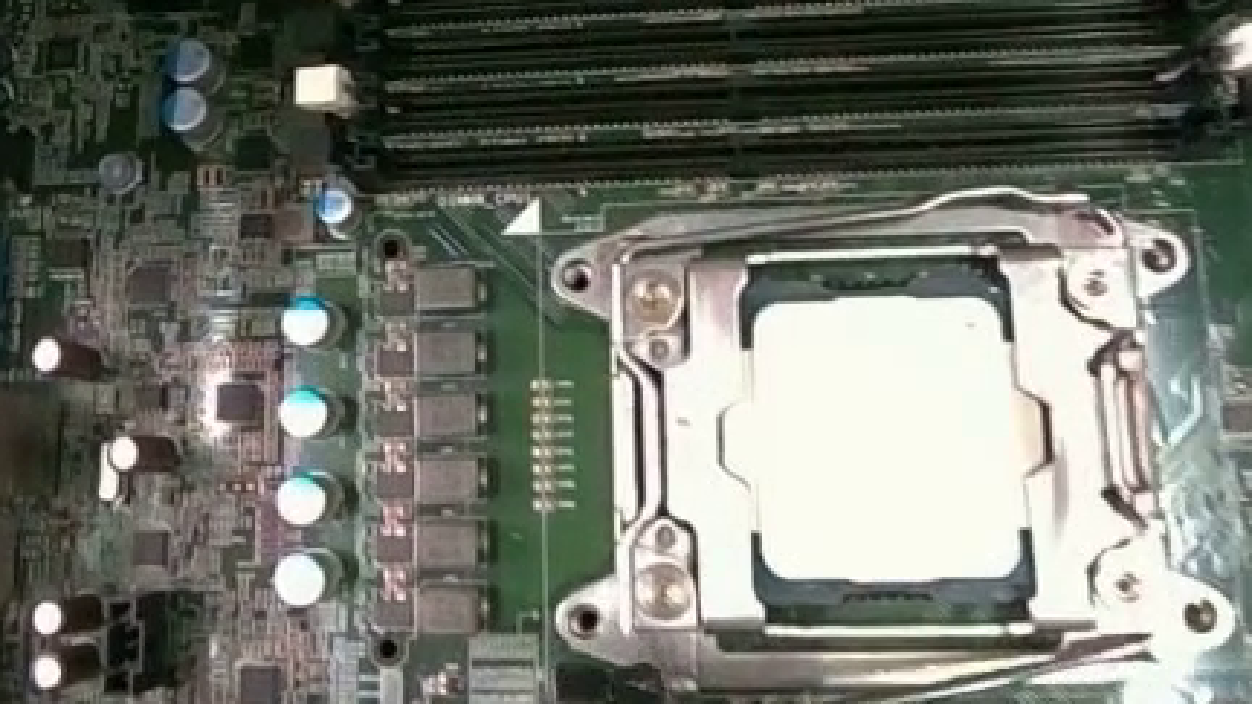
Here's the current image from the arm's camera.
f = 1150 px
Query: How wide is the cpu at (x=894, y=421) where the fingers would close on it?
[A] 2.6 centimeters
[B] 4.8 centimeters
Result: B
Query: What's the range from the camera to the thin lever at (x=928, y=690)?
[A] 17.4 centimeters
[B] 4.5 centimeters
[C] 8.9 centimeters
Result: A
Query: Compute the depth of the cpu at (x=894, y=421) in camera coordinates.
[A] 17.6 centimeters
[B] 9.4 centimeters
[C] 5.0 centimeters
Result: A
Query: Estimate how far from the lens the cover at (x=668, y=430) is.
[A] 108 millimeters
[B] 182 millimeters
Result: B
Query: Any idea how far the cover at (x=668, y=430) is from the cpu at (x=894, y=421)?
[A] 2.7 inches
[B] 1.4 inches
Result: B
